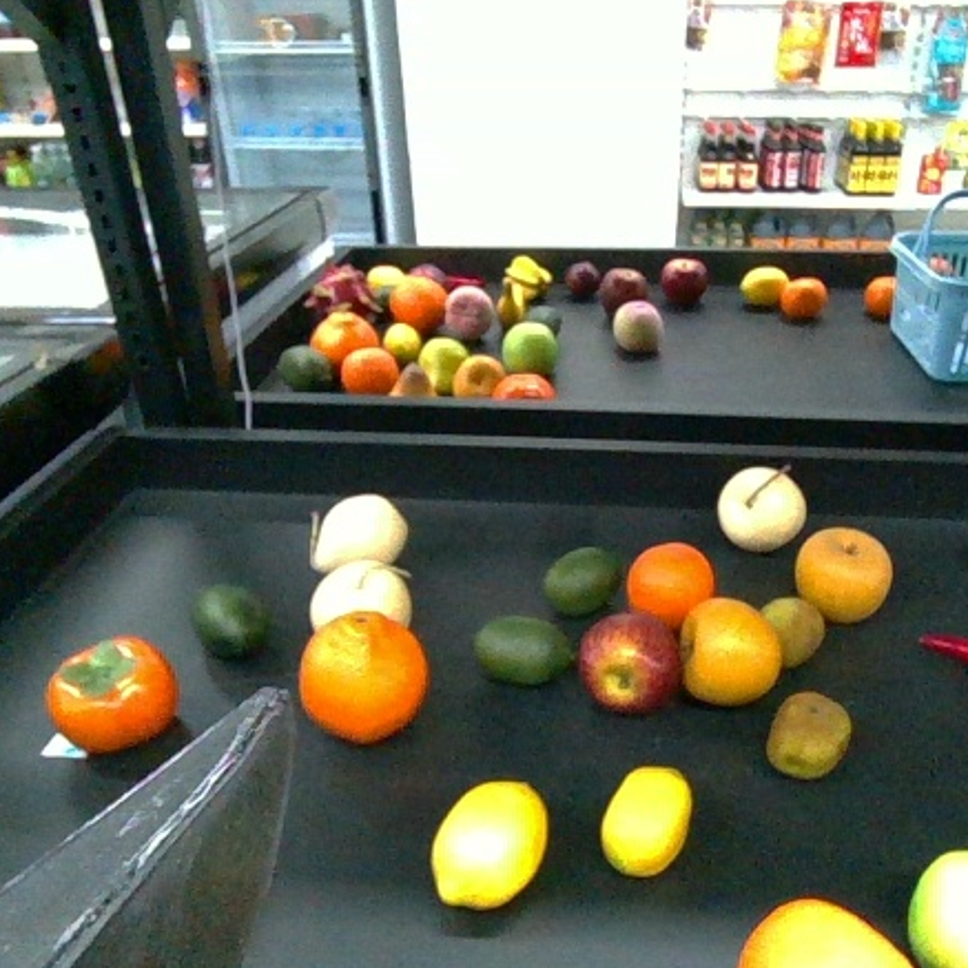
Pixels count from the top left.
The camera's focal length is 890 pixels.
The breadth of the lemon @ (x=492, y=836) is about 7.1cm.
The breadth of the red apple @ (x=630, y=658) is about 7.9cm.
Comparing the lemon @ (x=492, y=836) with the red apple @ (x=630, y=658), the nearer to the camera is the lemon.
